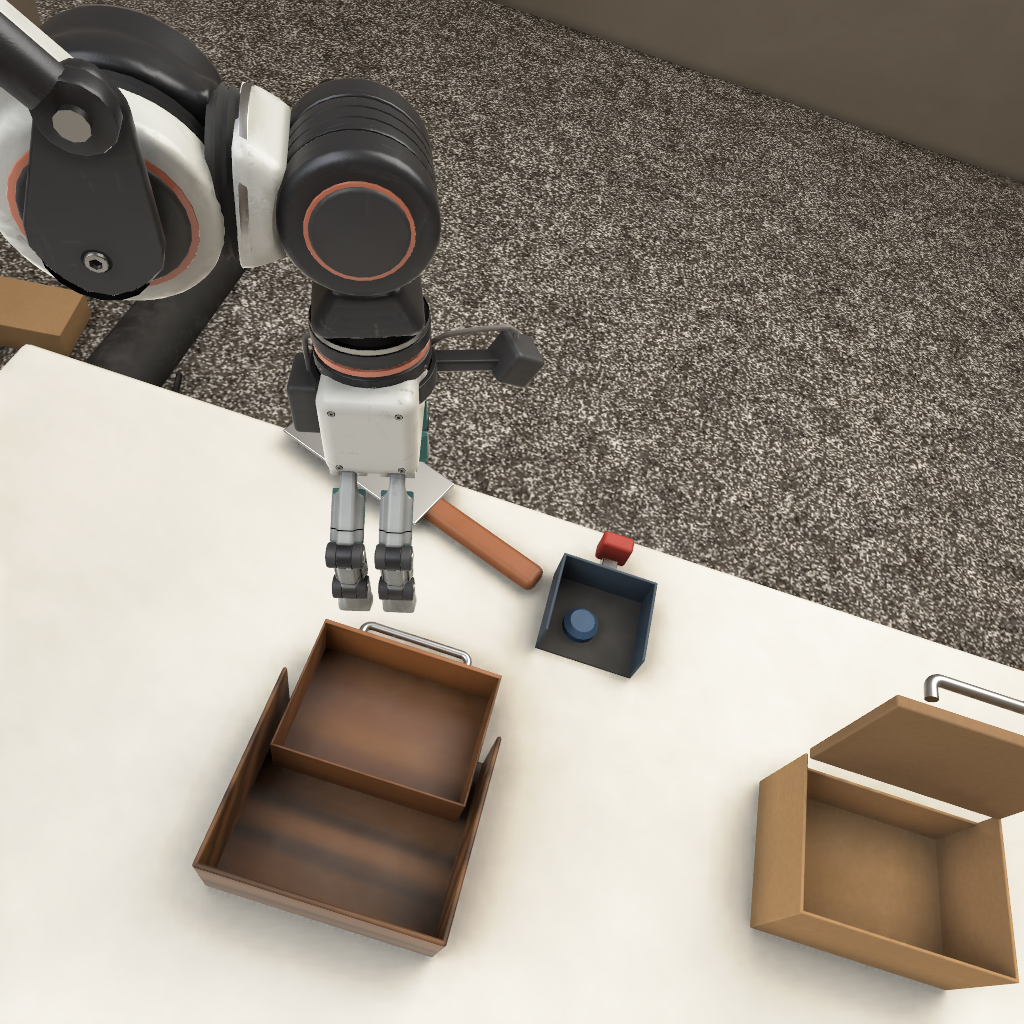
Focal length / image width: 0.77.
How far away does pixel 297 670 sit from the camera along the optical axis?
73.4 cm

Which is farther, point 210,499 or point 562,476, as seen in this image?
point 562,476

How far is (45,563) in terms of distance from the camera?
743mm

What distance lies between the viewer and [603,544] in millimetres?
813

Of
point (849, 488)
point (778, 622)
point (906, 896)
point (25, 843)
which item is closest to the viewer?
point (25, 843)

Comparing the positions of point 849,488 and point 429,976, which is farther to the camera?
point 849,488

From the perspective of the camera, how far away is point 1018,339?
8.193 feet

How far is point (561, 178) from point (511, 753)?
2169 mm

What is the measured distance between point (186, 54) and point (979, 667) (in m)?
0.932

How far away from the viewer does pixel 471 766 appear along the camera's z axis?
2.266 ft

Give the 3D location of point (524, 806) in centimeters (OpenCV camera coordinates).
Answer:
(1.1, 26.0, 70.7)

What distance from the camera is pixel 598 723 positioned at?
0.764m

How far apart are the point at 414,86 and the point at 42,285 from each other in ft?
4.689

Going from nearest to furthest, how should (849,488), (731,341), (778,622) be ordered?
(778,622) → (849,488) → (731,341)

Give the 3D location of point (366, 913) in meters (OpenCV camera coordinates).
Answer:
(-0.115, 0.318, 0.633)

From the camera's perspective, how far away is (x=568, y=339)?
2093 millimetres

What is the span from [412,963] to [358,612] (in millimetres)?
306

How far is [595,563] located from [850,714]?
307mm

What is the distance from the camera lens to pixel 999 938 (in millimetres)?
649

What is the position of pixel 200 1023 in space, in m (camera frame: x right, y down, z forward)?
(-0.225, 0.369, 0.577)

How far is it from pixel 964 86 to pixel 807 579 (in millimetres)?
2210

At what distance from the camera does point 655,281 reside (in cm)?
229.9

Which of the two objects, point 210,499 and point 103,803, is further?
point 210,499
